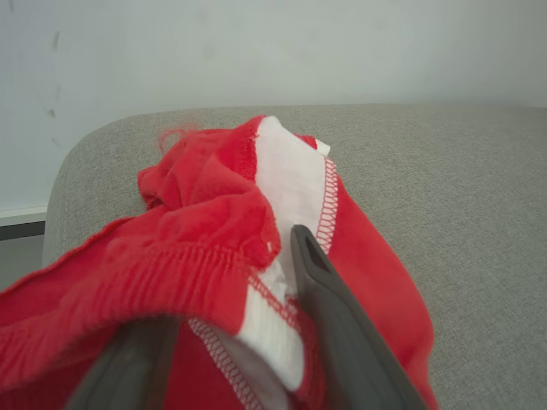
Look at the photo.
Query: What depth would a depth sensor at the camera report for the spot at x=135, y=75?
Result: I'd estimate 34.1 centimeters.
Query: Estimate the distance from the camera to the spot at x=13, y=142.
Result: The depth is 34.7 centimeters.
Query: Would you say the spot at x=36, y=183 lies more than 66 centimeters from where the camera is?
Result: No.
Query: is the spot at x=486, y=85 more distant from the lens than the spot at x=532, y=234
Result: Yes.
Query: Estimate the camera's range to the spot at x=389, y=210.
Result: Around 18.2 centimeters.
